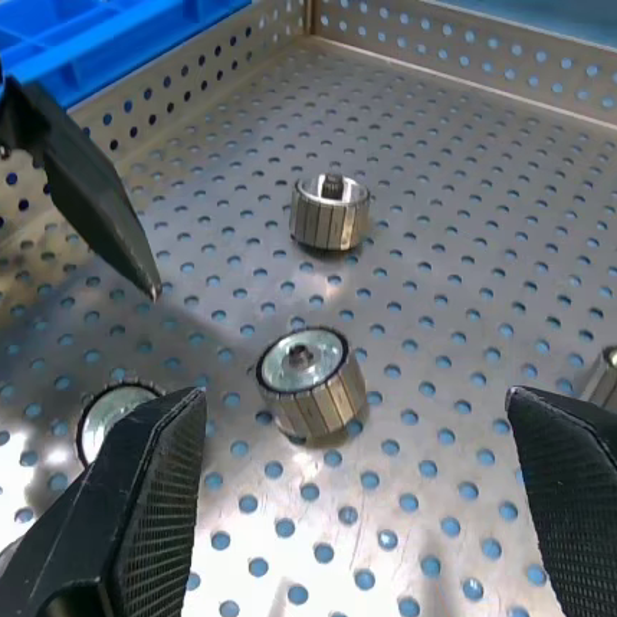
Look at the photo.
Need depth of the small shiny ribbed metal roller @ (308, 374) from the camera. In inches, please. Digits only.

7.5

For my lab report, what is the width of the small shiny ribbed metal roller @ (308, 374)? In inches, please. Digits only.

1.3

